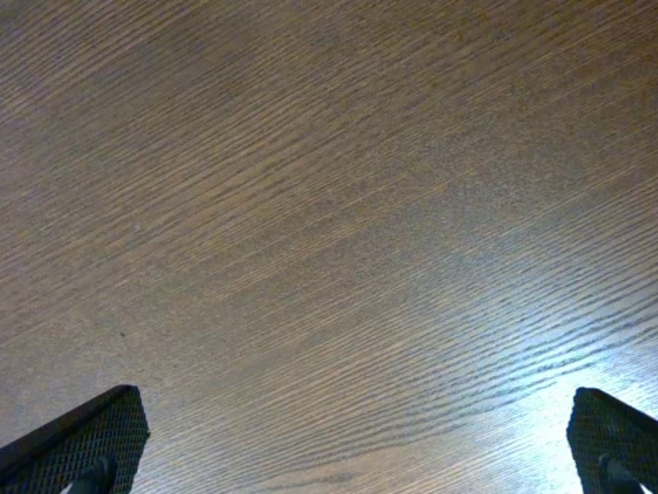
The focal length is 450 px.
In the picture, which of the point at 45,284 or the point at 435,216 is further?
the point at 45,284

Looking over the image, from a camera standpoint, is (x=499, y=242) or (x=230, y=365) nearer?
(x=499, y=242)

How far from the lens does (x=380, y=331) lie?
0.833 feet

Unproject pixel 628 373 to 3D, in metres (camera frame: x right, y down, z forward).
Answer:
(0.174, 0.074, 0.247)

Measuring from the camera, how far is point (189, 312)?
26.0cm

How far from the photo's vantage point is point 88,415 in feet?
0.26

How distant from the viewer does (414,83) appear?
22.8 cm

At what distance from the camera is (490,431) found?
0.26 meters

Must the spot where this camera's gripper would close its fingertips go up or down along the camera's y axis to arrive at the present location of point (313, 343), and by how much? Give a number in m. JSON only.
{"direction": "down", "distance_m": 0.021}

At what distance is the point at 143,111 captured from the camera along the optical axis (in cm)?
24.1

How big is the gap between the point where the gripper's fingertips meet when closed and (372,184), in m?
0.16

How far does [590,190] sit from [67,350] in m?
0.31

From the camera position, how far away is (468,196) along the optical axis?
0.24 metres

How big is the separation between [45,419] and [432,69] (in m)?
0.30

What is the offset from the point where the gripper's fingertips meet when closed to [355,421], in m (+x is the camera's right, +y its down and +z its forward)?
(0.011, 0.070, 0.170)

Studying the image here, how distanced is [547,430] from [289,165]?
0.21m

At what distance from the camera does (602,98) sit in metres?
0.22

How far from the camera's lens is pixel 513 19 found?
21.9 cm

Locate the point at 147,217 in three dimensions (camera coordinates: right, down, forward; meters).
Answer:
(-0.100, -0.016, 0.252)

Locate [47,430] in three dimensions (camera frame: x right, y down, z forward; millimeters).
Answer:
(-45, 30, 74)

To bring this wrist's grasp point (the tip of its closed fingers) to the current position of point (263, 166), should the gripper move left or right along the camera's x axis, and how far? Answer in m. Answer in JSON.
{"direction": "left", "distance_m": 0.040}

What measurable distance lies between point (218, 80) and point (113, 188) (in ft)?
0.27

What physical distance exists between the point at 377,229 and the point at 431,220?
3.0cm

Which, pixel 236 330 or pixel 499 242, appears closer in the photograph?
pixel 499 242

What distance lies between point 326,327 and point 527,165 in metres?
0.14
